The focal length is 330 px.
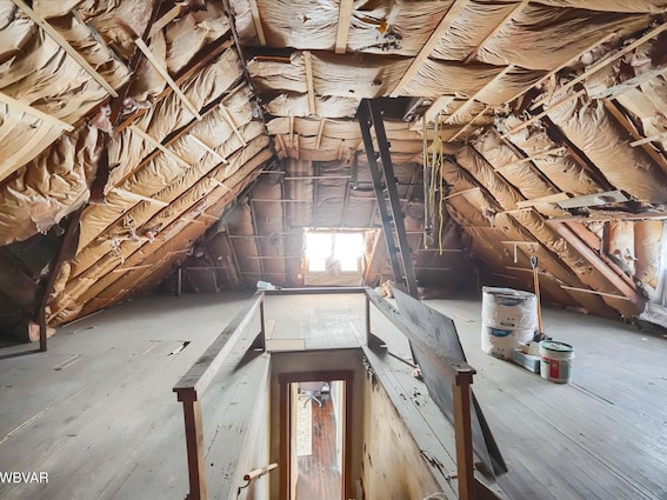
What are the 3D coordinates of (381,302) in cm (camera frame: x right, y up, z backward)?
(41, -45, -277)

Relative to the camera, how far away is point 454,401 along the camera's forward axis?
55.5 inches

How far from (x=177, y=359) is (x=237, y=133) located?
2.40 m

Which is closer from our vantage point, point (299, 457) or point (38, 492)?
point (38, 492)

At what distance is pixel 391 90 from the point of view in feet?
8.89

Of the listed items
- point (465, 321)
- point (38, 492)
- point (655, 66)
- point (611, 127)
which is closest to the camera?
point (38, 492)

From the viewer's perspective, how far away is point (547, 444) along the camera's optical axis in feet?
6.58

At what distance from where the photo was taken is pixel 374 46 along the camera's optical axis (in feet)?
7.00

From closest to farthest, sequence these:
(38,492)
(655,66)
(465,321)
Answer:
(38,492)
(655,66)
(465,321)

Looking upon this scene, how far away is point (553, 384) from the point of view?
2.83 m

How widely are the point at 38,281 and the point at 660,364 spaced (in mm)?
6424

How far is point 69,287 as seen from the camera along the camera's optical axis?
375cm

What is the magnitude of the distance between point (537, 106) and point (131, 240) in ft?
13.9

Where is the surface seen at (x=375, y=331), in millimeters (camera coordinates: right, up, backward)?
(557, -1072, -4308)

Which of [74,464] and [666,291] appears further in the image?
[666,291]

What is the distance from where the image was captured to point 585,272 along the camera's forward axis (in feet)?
14.8

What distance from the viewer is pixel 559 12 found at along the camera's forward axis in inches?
73.6

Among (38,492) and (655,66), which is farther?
(655,66)

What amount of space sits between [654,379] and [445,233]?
414 cm

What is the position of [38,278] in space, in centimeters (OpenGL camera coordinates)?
(-309, -30, -337)

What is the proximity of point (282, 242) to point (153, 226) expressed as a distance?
9.56 ft

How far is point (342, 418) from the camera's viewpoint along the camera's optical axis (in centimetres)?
396

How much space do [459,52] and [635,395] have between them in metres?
2.98
